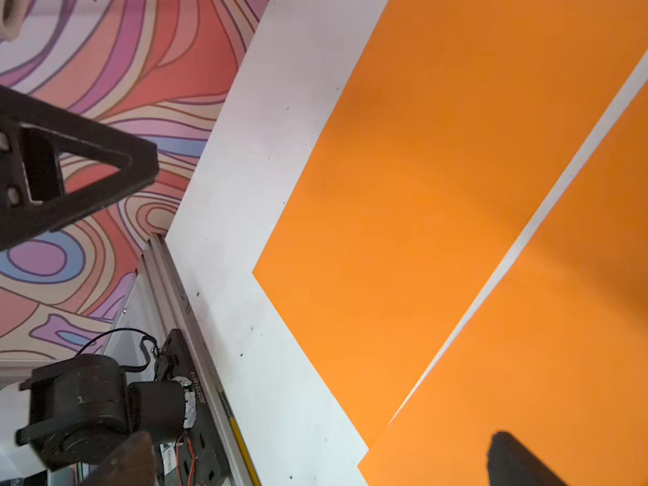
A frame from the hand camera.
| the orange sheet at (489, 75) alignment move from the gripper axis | 10.9 cm to the right / 7.9 cm up |
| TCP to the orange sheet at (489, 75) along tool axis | 20.5 cm |
